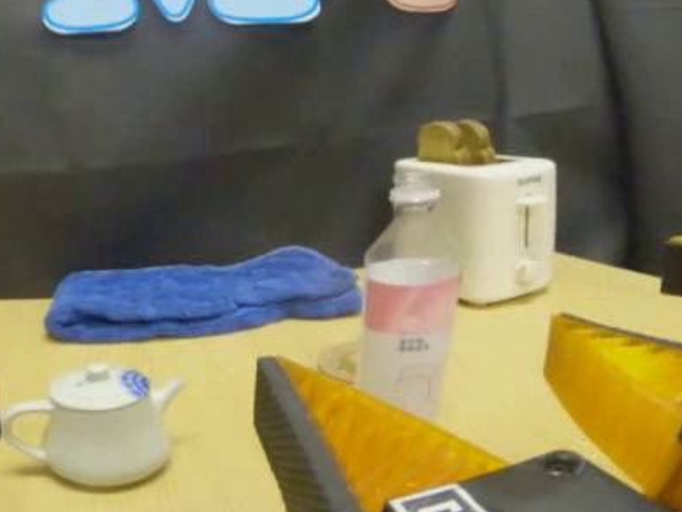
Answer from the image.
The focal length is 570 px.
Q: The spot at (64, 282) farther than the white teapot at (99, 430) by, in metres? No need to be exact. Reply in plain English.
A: Something like 0.35 metres.
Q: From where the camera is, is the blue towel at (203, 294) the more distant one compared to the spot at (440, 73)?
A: no
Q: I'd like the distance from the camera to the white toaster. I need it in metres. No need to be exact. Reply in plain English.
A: It's 0.60 metres away.
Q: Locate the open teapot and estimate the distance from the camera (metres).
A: No open teapot in view, so I can't say.
